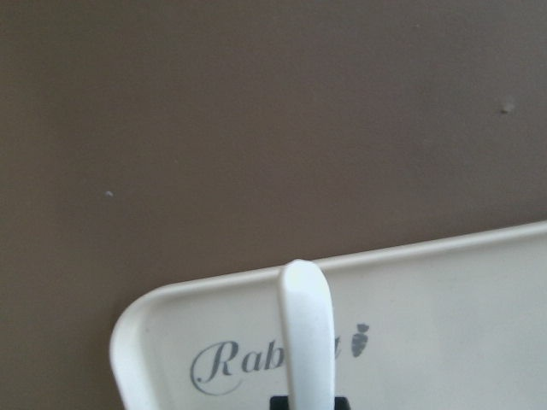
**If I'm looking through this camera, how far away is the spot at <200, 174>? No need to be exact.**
It's 17cm away.

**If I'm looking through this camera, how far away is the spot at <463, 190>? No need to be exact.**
It's 17cm away.

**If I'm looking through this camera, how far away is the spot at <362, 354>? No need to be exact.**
It's 19cm away.

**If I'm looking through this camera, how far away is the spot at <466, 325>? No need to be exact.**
It's 18cm away.

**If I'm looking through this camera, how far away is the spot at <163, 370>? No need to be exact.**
It's 19cm away.

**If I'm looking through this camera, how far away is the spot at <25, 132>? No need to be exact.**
It's 17cm away.

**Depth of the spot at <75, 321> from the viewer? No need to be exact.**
Its depth is about 19cm.

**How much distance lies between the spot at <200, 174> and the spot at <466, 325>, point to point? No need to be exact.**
approx 14cm

